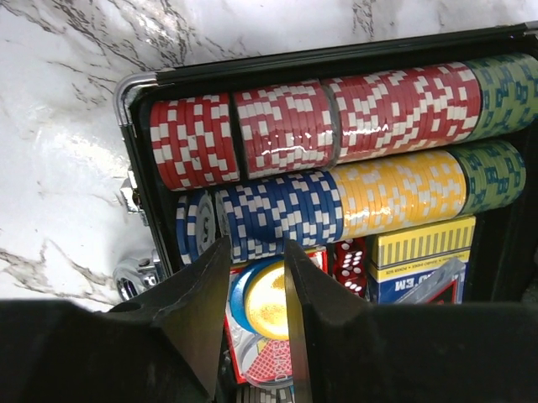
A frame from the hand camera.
[request] How should I move, left or right, to get my gripper in line with the blue-white chip at (181, 201)?
[reply] For the blue-white chip at (181, 201), it's left.
[request] Moving forward 4cm along where it's aimed, does the hand stay short of the blue-white chip at (181, 201)?
[reply] No
